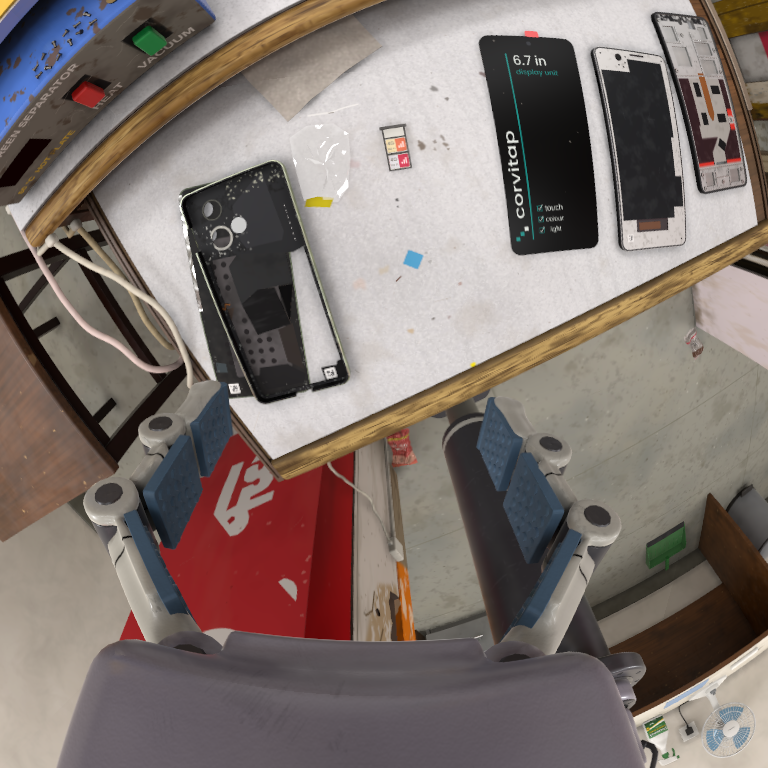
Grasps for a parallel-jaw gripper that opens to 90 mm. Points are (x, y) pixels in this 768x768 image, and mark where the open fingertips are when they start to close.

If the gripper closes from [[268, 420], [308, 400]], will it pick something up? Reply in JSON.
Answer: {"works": false, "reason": "misses"}

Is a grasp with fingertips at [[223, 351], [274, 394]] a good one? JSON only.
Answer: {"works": false, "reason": "slips"}

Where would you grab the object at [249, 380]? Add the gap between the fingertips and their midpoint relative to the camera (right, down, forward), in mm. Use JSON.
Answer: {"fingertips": [[217, 343], [248, 324]], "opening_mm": 29, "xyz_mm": [-111, -36, 275]}

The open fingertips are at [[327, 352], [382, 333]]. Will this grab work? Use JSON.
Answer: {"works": false, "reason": "off_balance"}

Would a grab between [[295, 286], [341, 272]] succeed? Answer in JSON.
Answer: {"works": true}

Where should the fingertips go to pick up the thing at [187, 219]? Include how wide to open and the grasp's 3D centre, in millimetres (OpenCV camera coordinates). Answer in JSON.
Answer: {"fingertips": [[298, 279], [335, 268]], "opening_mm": 27, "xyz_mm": [-46, -74, 259]}

